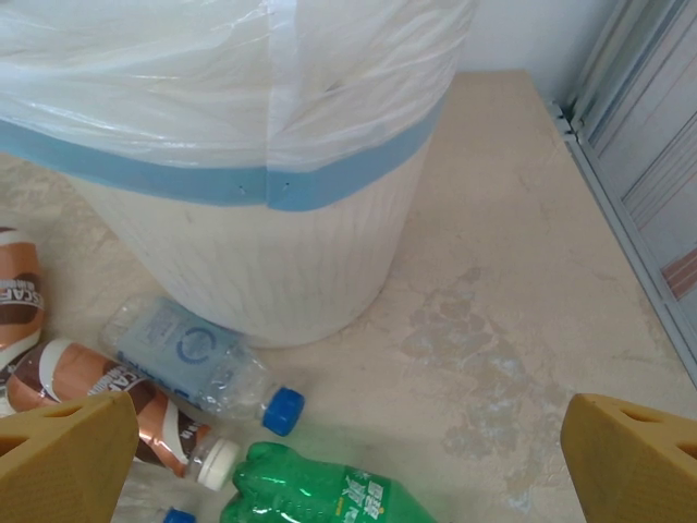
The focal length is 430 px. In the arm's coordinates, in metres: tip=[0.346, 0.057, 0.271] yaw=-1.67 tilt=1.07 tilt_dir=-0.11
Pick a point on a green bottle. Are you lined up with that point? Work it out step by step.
Green bottle: pixel (284, 487)
Where the gripper would land, going straight down: (345, 500)
Offset right in the picture ≈ -0.039 m
Offset up in the picture ≈ 0.007 m
Picture right, in the arm's axes = (cos(yaw), sin(yaw)) = (cos(-1.67), sin(-1.67)) = (-0.099, -0.995)
Picture up, in the arm's axes = (-sin(yaw), cos(yaw)) = (0.995, -0.099)
Move = offset right * picture right + offset up * picture up = -0.039 * (-0.099, -0.995) + 0.007 * (0.995, -0.099) = (0.011, 0.038) m
New position = tip + move = (0.346, 0.057) + (0.011, 0.038) = (0.357, 0.095) m
Length of the move = sqrt(0.011^2 + 0.038^2) = 0.040 m
Lined up (within 0.02 m)? 0.040 >= 0.02, so no
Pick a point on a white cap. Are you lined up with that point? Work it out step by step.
White cap: pixel (216, 467)
Where the gripper would land, going straight down: (345, 500)
Offset right in the picture ≈ -0.089 m
Offset up in the picture ≈ 0.020 m
Picture right, in the arm's axes = (cos(yaw), sin(yaw)) = (cos(-1.67), sin(-1.67)) = (-0.099, -0.995)
Picture up, in the arm's axes = (-sin(yaw), cos(yaw)) = (0.995, -0.099)
Move = offset right * picture right + offset up * picture up = -0.089 * (-0.099, -0.995) + 0.020 * (0.995, -0.099) = (0.029, 0.087) m
New position = tip + move = (0.346, 0.057) + (0.029, 0.087) = (0.375, 0.144) m
Length of the move = sqrt(0.029^2 + 0.087^2) = 0.092 m
Lined up (within 0.02 m)? 0.092 >= 0.02, so no
